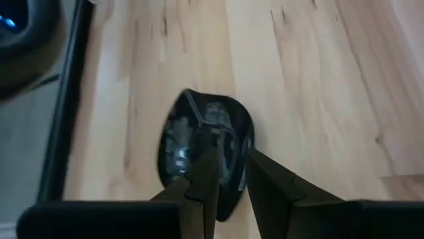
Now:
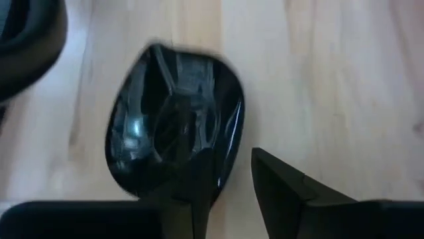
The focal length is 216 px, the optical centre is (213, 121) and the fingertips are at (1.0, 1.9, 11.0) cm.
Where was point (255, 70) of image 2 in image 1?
[261, 104]
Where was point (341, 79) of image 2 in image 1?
[323, 107]
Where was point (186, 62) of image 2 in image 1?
[209, 101]
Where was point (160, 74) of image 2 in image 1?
[191, 110]
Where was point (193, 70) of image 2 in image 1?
[215, 107]
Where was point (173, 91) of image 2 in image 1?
[202, 123]
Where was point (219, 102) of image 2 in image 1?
[238, 131]
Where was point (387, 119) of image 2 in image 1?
[357, 135]
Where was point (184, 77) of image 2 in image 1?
[208, 112]
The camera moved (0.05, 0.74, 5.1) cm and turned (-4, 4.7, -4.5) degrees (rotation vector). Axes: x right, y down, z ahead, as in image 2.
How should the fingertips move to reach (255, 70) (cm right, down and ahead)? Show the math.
Match in image 1: (261, 104)
Lens distortion: small
Corrected for the turn = (261, 104) rotated by (4, -4.7, 4.5) degrees = (245, 92)
Shift in y = 92 - 70 = 22 px
Pixels from centre = 92 - 121 = -29 px
Depth = (focal length * move down - pixels from centre * move ahead) / shift = (216 * 0.74 - (-29) * 5.1) / 22 = (159.84 - (-147.9)) / 22 = 307.74 / 22 = 14.0 cm
Right of the camera = (x - centre x) * depth / focal length = (255 - 213) * 14.0 / 216 = 2.7 cm
Down from the camera = (y - centre y) * depth / focal length = (70 - 121) * 14.0 / 216 = -3.3 cm
Offset = (right, down, depth) - fingertips = (2.7, -3.3, 14.0) - (1.0, 1.9, 11.0) = (1.7, -5.2, 3.0) cm
Would the fingertips close on that exact spot? no
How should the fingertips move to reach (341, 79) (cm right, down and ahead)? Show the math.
Match in image 1: (323, 107)
Lens distortion: small
Corrected for the turn = (323, 107) rotated by (4, -4.7, 4.5) degrees = (303, 100)
Shift in x = 303 - 341 = -38 px
Pixels from centre = 303 - 213 = 90 px
Depth = (focal length * move right - pixels from centre * move ahead) / shift = (216 * 0.05 - 90 * 5.1) / (-38) = (10.8 - 459) / (-38) = -448.2 / (-38) = 11.8 cm
Right of the camera = (x - centre x) * depth / focal length = (341 - 213) * 11.8 / 216 = 7.0 cm
Down from the camera = (y - centre y) * depth / focal length = (79 - 121) * 11.8 / 216 = -2.3 cm
Offset = (right, down, depth) - fingertips = (7.0, -2.3, 11.8) - (1.0, 1.9, 11.0) = (6.0, -4.2, 0.8) cm
Would the fingertips close on that exact spot? no
